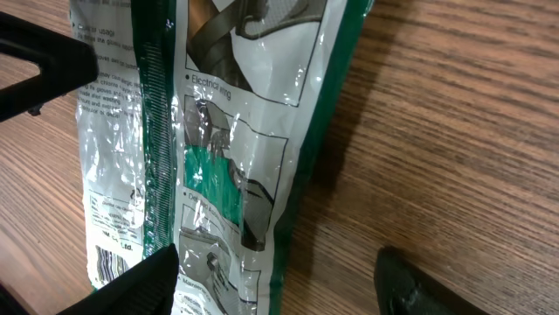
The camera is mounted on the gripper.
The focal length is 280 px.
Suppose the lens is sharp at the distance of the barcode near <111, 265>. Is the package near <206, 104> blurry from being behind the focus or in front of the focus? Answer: in front of the focus
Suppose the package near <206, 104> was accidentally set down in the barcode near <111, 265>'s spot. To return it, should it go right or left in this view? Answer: right
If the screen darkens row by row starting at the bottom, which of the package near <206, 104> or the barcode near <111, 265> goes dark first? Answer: the barcode
